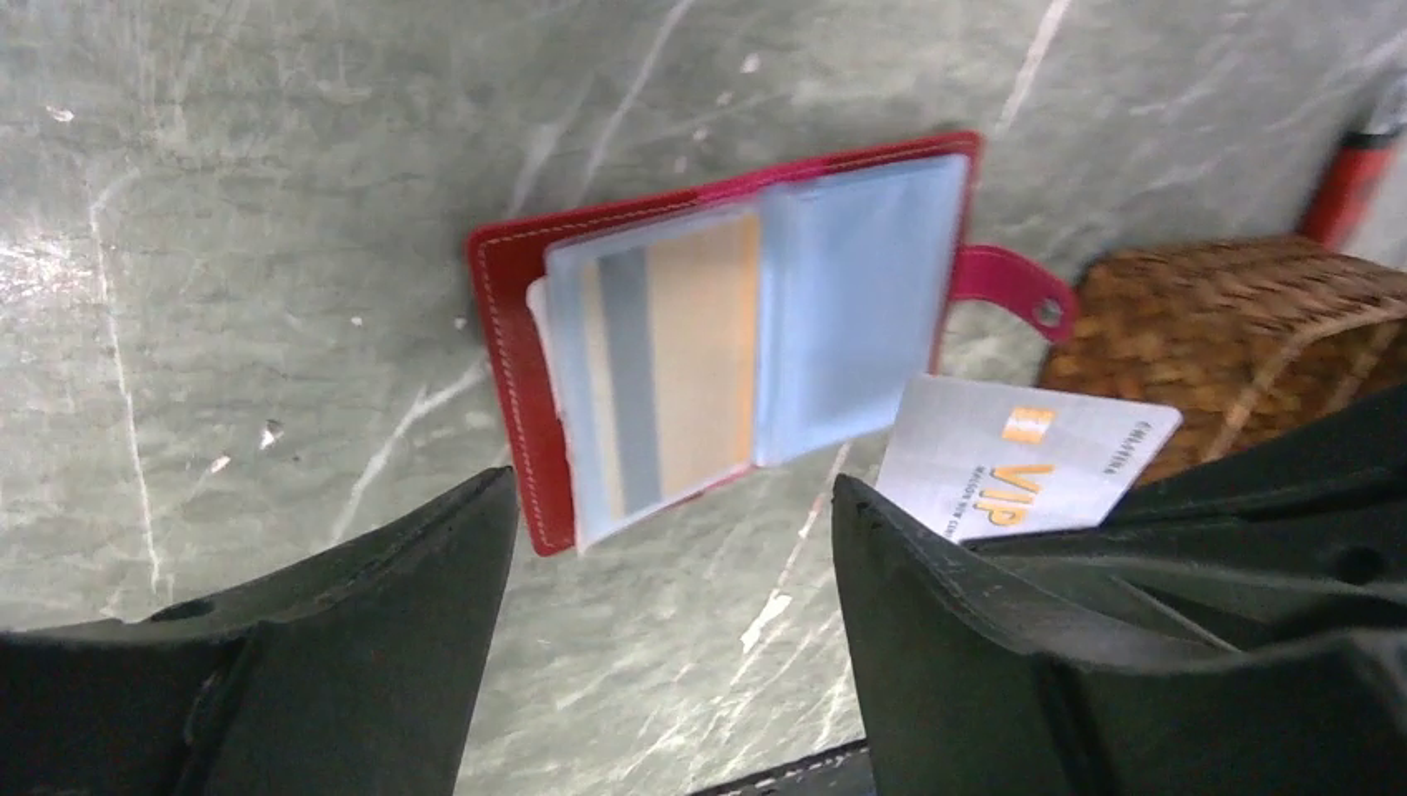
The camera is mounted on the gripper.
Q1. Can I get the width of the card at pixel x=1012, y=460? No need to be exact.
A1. 55 mm

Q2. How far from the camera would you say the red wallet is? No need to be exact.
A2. 199 mm

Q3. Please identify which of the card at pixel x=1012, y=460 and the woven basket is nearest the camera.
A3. the card

